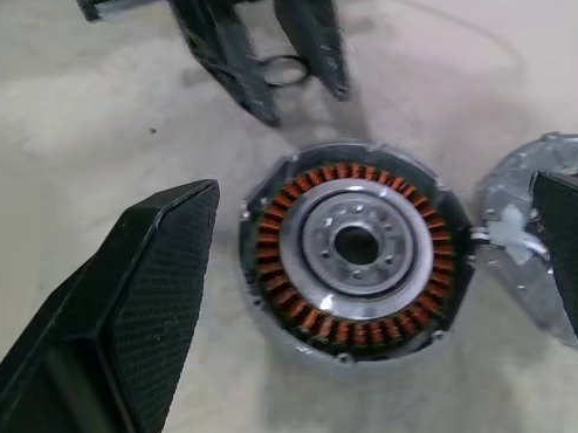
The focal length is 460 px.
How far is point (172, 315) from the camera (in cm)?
7.7
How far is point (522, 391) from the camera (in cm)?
17.0
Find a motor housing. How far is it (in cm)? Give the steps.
Location: (270, 254)
Opposite edges: (241, 259), (472, 244)
Size in pixels = √((472 − 241)² + (259 − 244)²) = 231 px
Physical size ≈ 9.1 cm
Depth = focal length × physical size ÷ size in pixels = 460 × 9.1 ÷ 231 = 18.1 cm
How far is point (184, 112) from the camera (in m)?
0.229
